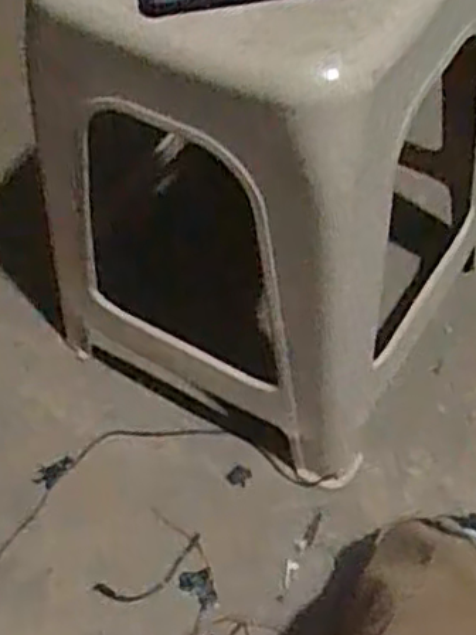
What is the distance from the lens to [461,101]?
2.890ft

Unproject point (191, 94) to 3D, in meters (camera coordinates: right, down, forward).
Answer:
(-0.031, -0.147, 0.602)

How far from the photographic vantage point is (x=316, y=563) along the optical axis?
85.8 cm

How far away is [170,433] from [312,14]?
48.1 centimetres

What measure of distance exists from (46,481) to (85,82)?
0.447m

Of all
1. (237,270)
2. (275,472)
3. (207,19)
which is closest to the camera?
(207,19)

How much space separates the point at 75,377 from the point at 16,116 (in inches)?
12.86

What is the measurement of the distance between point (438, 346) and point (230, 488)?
0.283 meters

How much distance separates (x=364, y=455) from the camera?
905 millimetres

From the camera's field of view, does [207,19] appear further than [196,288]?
No

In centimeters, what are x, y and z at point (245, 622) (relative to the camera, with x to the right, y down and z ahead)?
(0.7, 28.8, 82.4)

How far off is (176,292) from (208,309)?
0.068 m

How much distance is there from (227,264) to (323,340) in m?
0.528

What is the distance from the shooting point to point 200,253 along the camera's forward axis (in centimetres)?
125.8

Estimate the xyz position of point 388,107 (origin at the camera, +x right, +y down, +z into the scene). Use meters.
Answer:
(0.105, -0.146, 0.637)

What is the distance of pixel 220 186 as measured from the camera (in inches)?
44.49

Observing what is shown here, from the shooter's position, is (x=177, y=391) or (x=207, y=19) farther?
(x=177, y=391)

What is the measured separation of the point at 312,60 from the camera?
1.905ft

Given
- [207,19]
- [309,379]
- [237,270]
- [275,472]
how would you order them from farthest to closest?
[237,270]
[275,472]
[309,379]
[207,19]

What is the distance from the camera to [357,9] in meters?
0.603

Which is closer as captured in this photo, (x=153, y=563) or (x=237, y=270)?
(x=153, y=563)

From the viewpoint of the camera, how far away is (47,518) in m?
0.898

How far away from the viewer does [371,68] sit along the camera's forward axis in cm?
59.4
